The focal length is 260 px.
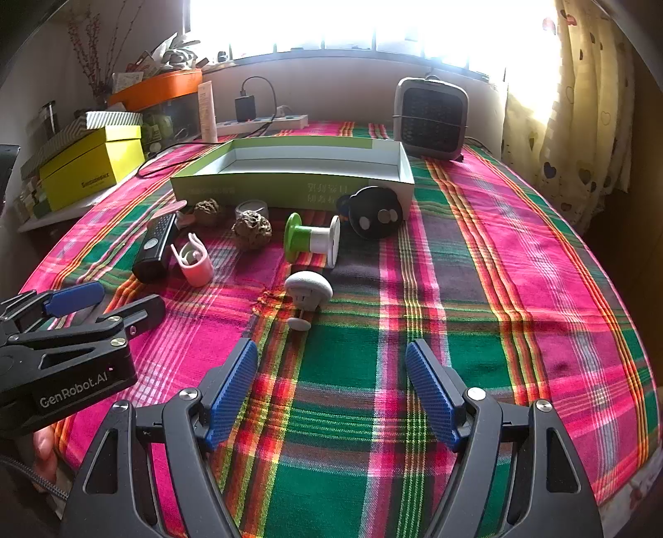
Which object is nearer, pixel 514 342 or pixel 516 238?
pixel 514 342

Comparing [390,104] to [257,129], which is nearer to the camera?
[257,129]

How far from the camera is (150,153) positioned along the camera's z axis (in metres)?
0.454

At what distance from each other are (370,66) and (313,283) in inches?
27.08

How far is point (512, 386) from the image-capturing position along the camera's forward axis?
0.100 meters

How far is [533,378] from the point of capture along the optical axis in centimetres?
10.1

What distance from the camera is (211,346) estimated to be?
0.403ft

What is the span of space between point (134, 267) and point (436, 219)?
0.819 ft

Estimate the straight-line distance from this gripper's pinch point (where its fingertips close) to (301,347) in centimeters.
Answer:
1.6

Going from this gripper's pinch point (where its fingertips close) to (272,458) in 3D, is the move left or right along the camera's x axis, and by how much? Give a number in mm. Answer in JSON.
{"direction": "left", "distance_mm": 24}

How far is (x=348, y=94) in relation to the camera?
0.561 metres

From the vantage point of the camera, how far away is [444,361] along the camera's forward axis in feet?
0.380

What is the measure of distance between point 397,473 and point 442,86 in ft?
1.445

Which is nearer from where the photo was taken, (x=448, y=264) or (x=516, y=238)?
(x=448, y=264)

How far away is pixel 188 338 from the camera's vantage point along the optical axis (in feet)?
0.411

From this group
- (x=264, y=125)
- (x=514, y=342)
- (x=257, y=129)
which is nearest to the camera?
(x=514, y=342)

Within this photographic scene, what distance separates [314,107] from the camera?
1.943 ft

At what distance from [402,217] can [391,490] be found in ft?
0.601

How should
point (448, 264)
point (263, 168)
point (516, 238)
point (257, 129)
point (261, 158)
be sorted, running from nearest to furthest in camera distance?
point (448, 264) < point (516, 238) < point (263, 168) < point (261, 158) < point (257, 129)

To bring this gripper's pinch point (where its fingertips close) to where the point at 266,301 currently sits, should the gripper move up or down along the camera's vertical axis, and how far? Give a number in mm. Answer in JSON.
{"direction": "up", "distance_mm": 22}

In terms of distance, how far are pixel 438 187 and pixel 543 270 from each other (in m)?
0.154

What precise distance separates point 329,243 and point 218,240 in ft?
0.327

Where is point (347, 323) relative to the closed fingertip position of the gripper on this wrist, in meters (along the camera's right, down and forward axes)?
(0.008, -0.012, 0.005)

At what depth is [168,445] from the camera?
47 mm

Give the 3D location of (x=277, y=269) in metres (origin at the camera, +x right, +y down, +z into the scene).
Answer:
(-0.035, -0.005, 0.165)

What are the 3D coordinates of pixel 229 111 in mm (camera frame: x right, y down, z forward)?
(-298, -496, 599)

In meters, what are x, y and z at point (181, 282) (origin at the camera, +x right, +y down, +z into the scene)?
(-0.104, 0.003, 0.157)
